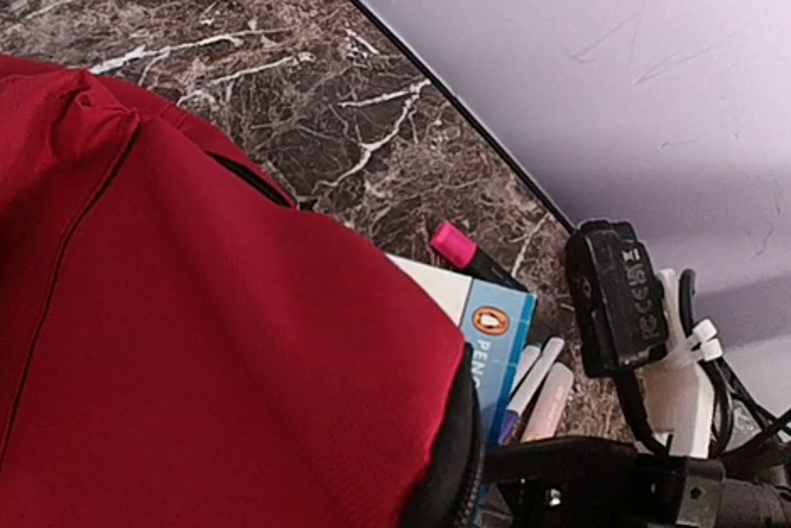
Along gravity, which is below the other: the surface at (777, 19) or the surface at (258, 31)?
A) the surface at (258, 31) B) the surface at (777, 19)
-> A) the surface at (258, 31)
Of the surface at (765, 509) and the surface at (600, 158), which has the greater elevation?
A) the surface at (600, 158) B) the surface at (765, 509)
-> B) the surface at (765, 509)
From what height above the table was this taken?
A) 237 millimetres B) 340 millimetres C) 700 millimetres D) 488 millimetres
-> B) 340 millimetres
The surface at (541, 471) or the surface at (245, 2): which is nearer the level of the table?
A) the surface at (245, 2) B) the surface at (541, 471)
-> A) the surface at (245, 2)
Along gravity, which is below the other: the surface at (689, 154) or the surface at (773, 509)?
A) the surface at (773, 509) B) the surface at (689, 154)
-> B) the surface at (689, 154)
